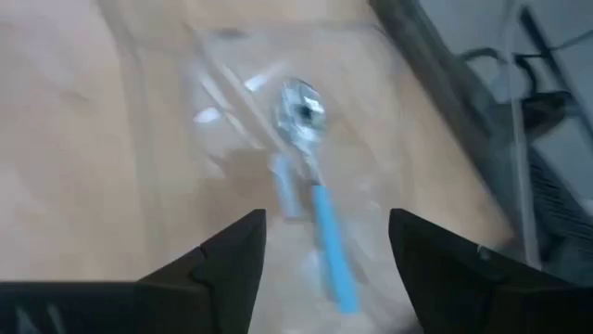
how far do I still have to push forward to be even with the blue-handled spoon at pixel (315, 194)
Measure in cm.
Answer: That'd be 8.7 cm.
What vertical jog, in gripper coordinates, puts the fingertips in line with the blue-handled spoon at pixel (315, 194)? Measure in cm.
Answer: It's 3.2 cm down in the gripper's frame.
